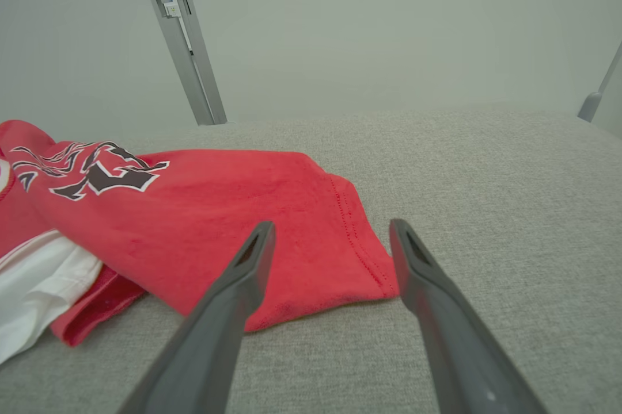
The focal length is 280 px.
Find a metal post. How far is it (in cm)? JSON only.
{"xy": [189, 62], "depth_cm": 60.7}
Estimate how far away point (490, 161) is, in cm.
25.3
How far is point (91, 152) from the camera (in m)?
0.24
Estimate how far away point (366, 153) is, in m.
0.27
